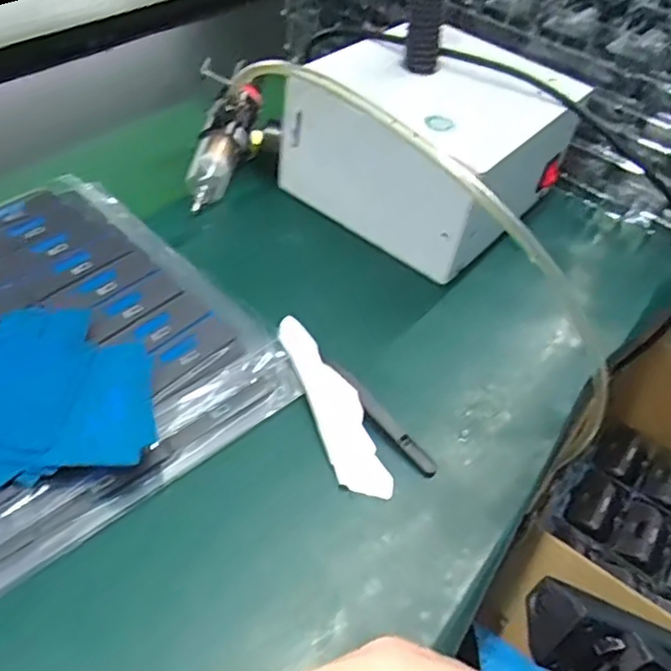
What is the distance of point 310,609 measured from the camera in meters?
0.302

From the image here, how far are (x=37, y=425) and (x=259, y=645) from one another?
6.17 inches

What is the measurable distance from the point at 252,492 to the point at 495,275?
9.55 inches

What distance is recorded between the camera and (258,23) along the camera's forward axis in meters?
0.708

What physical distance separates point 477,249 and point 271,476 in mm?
233

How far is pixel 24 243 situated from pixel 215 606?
0.274 metres

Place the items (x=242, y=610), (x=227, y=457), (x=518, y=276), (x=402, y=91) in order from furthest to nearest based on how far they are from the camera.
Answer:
(x=402, y=91) → (x=518, y=276) → (x=227, y=457) → (x=242, y=610)

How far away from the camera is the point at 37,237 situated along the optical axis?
427 millimetres

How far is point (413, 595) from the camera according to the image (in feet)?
1.029

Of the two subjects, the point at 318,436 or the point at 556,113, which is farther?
the point at 556,113

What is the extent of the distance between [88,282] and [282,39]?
0.440m

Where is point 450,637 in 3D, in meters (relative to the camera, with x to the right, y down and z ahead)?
(0.055, 0.145, 0.301)

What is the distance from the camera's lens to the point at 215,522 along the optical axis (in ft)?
1.060

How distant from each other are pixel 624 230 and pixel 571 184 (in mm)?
64

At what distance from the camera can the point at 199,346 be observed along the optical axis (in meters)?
0.380

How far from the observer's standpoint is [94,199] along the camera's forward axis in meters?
0.474

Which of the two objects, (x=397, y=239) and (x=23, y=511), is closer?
(x=23, y=511)

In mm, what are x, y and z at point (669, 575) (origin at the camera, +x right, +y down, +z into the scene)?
(360, 258, 672)

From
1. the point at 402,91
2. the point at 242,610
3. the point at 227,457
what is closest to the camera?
the point at 242,610

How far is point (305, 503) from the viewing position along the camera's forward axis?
33.6cm

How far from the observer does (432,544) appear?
33.7 cm

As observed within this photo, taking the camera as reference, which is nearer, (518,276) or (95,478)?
(95,478)

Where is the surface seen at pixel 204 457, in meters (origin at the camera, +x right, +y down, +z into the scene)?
(-0.073, 0.068, 0.348)
